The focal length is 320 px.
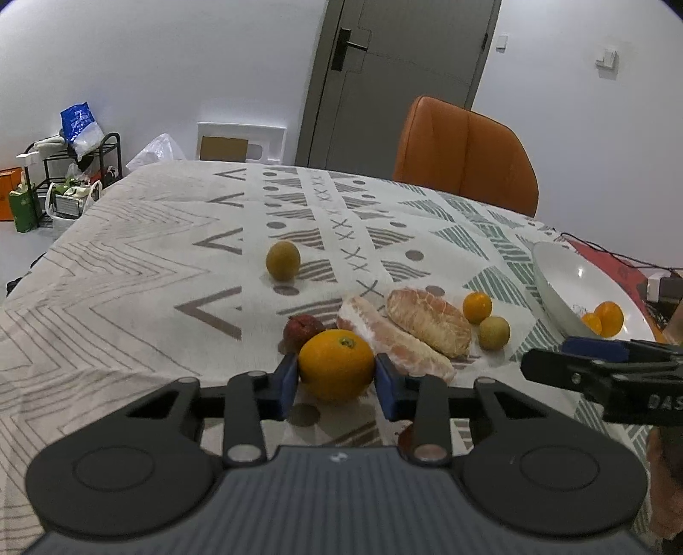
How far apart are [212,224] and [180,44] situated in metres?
1.507

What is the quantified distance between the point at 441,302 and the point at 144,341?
0.651ft

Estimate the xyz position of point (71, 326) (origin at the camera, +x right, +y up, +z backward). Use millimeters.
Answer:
(-169, -26, -148)

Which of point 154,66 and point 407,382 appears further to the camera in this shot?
point 154,66

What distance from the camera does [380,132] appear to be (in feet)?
5.006

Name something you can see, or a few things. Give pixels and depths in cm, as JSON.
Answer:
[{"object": "dark red fruit", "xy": [303, 329], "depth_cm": 17.6}, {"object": "grey door", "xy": [384, 64], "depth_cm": 129.2}, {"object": "orange chair", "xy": [465, 154], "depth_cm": 73.1}]

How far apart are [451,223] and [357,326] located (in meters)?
0.257

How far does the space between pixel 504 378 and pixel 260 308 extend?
6.99 inches

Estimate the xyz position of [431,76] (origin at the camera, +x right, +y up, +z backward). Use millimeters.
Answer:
(487, 1093, -1345)

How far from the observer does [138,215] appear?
0.860ft

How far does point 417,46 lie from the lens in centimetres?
123.5

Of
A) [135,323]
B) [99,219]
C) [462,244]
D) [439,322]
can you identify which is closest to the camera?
[135,323]

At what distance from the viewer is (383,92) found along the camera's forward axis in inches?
54.52

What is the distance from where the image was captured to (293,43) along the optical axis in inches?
46.27

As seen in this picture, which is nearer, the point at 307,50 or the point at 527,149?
the point at 527,149

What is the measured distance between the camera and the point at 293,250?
0.741ft

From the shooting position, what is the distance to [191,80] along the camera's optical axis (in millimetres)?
1196

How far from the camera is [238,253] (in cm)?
24.3
